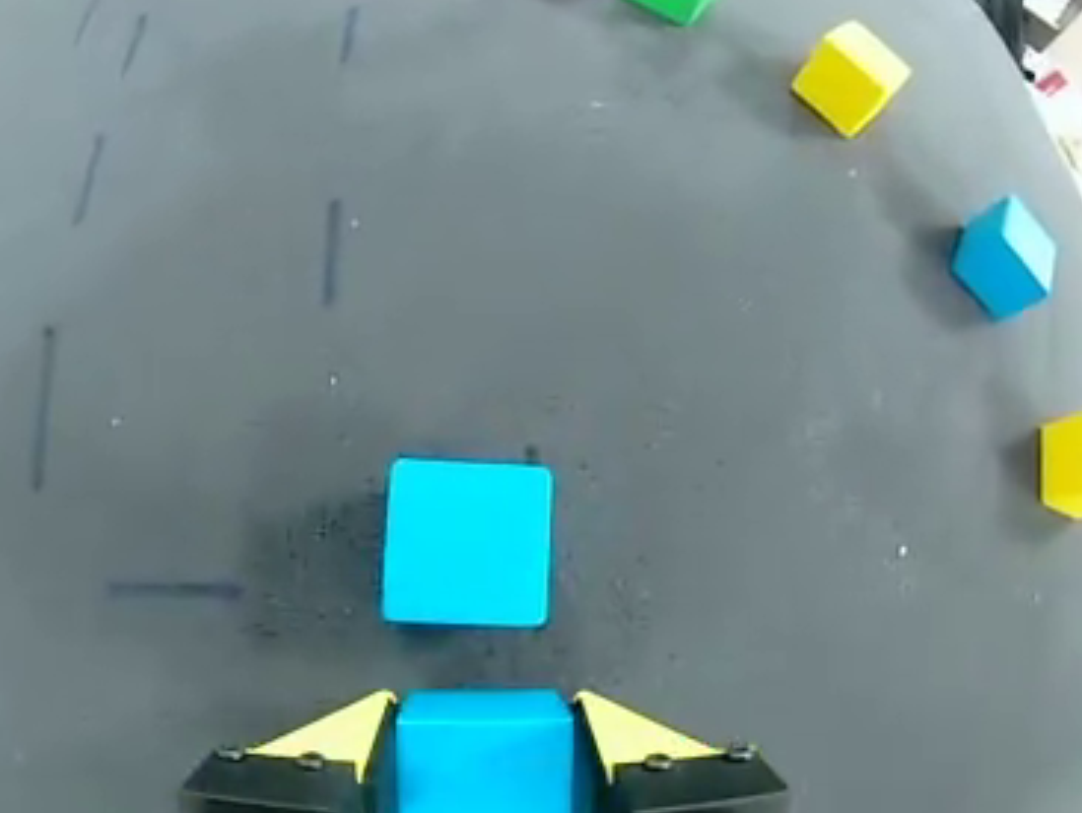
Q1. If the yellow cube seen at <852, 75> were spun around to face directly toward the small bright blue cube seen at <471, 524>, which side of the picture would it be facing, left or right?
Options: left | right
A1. left

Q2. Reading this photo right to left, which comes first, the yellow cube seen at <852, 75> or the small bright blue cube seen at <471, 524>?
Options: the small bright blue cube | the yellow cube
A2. the yellow cube

